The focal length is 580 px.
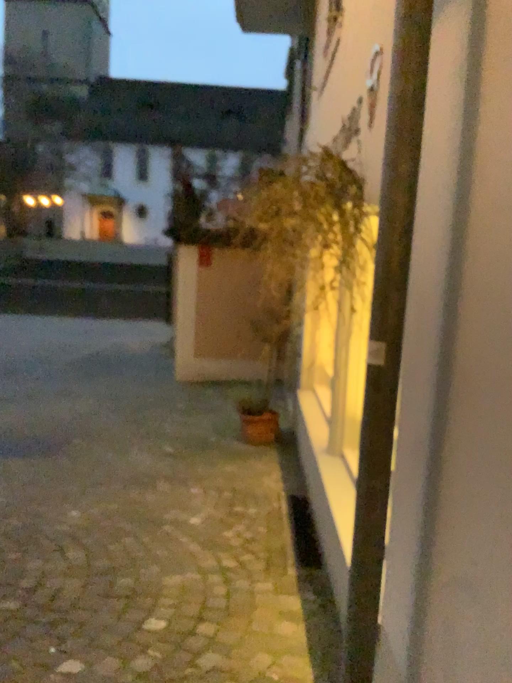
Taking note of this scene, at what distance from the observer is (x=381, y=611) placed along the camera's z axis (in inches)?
61.1

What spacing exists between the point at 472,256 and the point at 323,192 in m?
1.08

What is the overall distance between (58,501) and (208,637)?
1.93 meters

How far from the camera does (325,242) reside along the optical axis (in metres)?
1.98

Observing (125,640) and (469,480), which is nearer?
(469,480)

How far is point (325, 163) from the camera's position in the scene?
218 cm

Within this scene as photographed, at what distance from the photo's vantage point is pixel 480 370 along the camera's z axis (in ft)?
3.35

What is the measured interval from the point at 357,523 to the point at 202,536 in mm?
2164

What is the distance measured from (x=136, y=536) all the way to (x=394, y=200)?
2.68 metres

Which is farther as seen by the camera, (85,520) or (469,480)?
(85,520)

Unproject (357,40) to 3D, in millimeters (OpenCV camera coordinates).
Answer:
(506, -1452, 2852)

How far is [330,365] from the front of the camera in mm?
2980

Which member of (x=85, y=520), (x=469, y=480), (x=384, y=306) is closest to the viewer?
(x=469, y=480)

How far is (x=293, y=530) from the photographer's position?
10.8 ft

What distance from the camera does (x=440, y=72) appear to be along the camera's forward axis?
1372mm

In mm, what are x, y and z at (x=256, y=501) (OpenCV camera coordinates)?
(7, 1092, 3764)

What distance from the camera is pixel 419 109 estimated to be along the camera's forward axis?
1.29m

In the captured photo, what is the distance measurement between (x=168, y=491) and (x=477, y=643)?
3.24 meters

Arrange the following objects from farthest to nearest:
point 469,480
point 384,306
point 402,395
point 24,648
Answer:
point 24,648 → point 402,395 → point 384,306 → point 469,480

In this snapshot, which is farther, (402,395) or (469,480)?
(402,395)

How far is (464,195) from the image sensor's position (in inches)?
46.8

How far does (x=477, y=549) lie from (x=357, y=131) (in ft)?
7.55

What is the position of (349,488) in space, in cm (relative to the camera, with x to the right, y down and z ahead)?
(43, 71, 265)
